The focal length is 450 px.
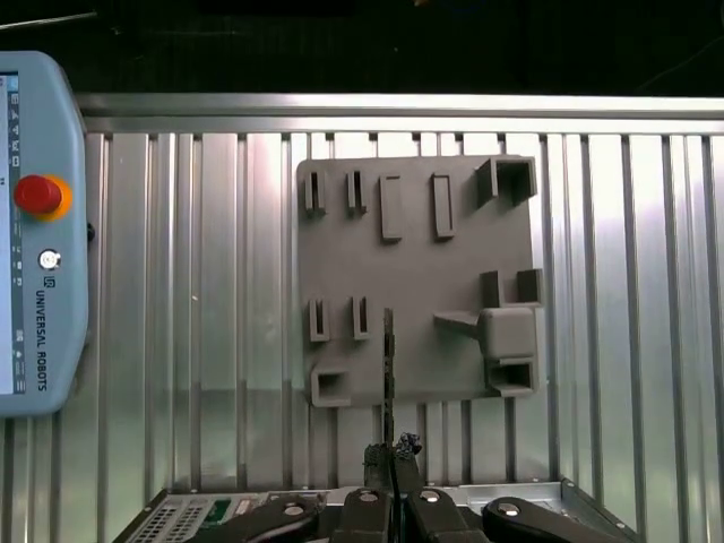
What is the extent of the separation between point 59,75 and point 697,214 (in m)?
0.578

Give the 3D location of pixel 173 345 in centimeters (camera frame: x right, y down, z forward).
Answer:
(-16.3, 5.9, 39.0)

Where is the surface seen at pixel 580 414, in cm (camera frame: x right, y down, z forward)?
(19.9, 12.4, 40.2)

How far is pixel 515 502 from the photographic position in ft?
0.356

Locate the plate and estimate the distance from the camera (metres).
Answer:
(419, 272), 0.394 metres

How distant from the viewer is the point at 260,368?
392mm

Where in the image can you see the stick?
[387,363]

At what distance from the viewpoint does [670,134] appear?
418 millimetres

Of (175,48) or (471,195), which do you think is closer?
(471,195)

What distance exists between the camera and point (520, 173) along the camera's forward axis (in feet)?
1.250

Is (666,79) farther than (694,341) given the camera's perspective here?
Yes

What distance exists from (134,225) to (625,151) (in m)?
0.454

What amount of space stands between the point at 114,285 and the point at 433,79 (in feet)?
3.460

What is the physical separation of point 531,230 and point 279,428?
0.937ft

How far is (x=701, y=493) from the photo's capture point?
0.403 m

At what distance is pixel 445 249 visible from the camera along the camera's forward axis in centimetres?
39.6

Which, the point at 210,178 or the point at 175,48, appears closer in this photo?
the point at 210,178

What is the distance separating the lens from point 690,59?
4.106 ft

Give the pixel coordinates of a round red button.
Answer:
(37,194)

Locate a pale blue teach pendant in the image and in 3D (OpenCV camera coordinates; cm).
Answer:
(35, 283), at (-25.7, 0.5, 35.1)

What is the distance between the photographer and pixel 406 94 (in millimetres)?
409
